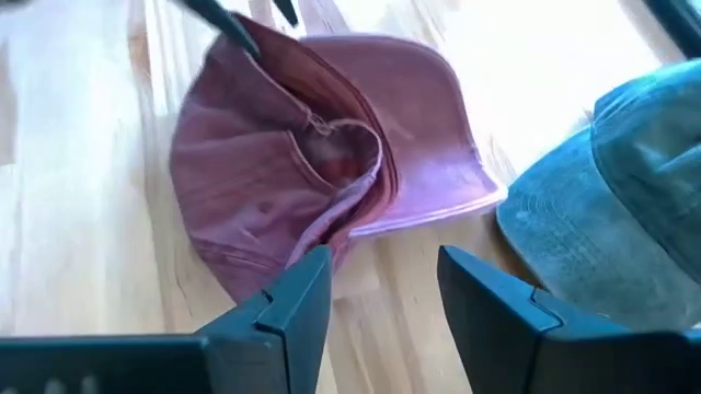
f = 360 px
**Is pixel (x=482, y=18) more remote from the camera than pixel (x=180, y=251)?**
Yes.

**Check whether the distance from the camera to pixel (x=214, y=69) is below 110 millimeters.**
No.

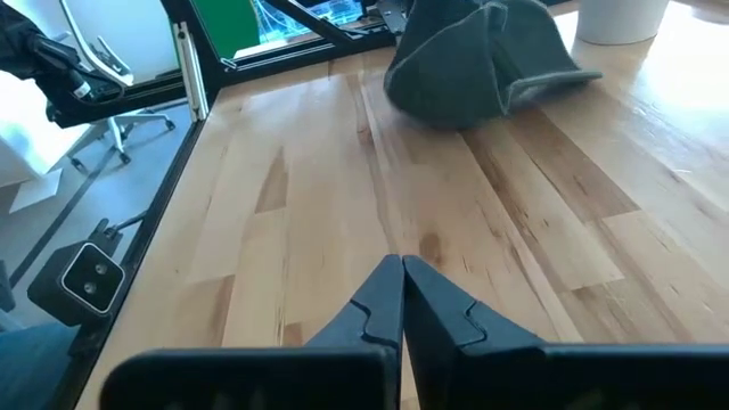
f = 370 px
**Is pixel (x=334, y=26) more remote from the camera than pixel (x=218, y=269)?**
Yes.

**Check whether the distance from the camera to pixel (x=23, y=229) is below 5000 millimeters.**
Yes.

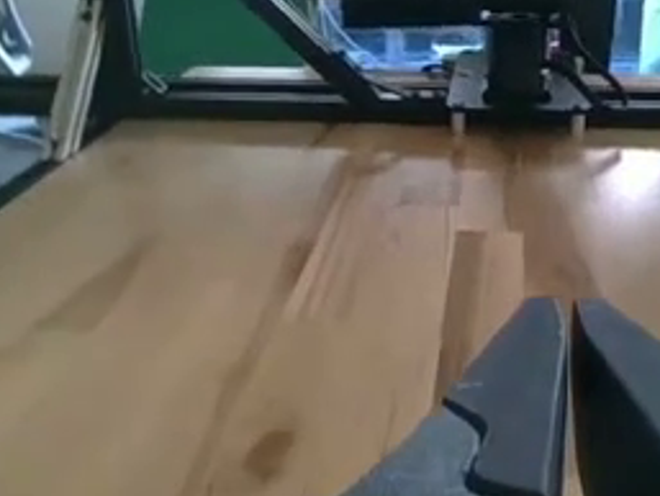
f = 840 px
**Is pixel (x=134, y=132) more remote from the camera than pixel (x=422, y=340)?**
Yes.

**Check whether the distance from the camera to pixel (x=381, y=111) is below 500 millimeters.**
No.

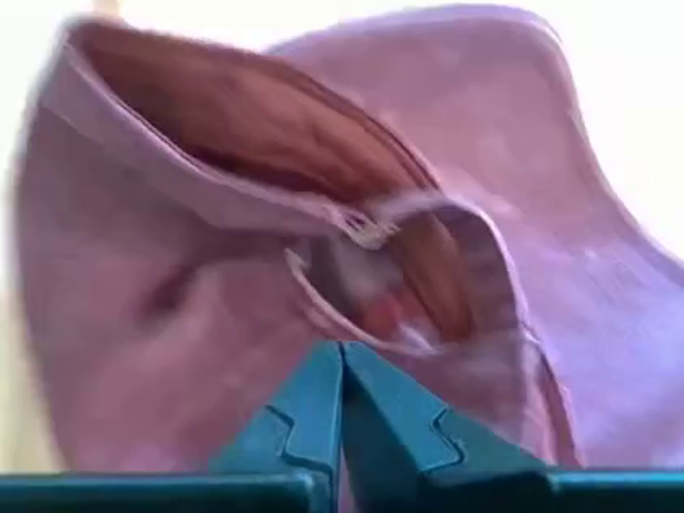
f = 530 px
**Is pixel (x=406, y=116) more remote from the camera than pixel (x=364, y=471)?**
Yes.

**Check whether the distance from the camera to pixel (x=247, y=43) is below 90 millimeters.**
No.

